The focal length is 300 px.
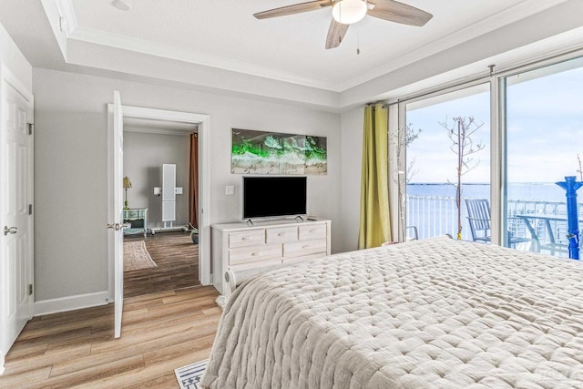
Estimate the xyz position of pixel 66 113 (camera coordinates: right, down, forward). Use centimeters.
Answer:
(-228, -82, 307)

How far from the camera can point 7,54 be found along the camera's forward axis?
7.47ft

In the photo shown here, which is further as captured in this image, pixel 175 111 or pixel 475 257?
pixel 175 111

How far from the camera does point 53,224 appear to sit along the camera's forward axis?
9.96 ft

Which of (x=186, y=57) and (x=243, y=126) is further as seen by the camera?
(x=243, y=126)

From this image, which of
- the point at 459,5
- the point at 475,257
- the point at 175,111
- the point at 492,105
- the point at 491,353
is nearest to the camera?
the point at 491,353

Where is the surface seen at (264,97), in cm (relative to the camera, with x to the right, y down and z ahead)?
(-36, -129, 404)

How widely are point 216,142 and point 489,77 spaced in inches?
123

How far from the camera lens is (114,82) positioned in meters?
3.28

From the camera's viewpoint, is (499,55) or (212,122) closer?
(499,55)

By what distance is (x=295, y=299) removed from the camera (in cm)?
122

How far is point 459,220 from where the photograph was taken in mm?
3416

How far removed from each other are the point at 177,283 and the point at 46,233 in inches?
58.3

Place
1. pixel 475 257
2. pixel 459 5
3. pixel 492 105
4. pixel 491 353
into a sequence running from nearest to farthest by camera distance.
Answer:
pixel 491 353
pixel 475 257
pixel 459 5
pixel 492 105

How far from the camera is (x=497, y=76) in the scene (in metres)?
2.98

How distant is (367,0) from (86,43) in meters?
2.64

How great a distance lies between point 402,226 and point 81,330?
370 cm

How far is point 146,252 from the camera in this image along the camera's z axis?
5441 mm

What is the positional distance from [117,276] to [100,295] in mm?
948

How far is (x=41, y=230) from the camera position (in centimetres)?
299

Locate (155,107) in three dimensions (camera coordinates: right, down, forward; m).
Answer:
(-1.57, -1.00, 3.49)

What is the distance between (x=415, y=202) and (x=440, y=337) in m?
3.48

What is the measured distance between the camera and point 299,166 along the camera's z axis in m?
4.53
